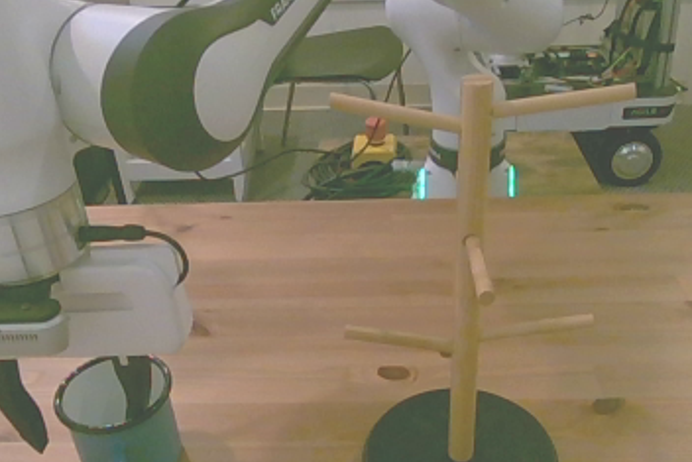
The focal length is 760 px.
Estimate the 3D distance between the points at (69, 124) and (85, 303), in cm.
12.0
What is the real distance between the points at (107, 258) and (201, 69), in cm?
14.6
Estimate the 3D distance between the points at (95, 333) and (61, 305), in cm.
2.9
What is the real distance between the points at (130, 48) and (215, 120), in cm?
6.3
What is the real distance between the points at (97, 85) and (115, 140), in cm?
3.8
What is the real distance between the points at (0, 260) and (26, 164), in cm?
6.3
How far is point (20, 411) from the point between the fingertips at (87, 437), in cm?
5.4
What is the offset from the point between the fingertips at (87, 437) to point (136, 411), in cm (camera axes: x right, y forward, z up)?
4.8, -3.1, 2.7
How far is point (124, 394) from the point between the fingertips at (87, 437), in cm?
7.1
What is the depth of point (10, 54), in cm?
43.1
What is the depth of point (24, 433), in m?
0.588
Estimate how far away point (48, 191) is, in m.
0.471
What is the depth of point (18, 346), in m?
0.536
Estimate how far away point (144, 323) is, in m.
0.520
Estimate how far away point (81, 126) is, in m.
0.492
